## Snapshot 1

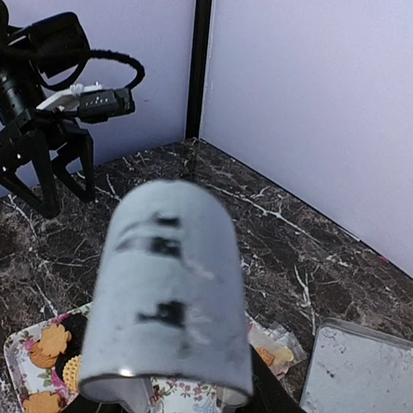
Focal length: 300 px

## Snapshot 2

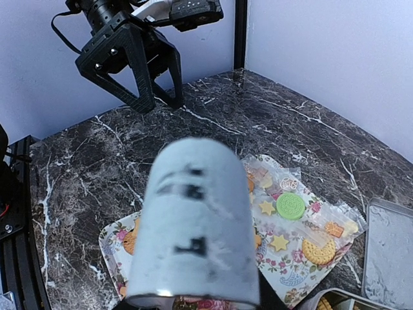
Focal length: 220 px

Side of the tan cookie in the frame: right.
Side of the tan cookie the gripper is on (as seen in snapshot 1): right
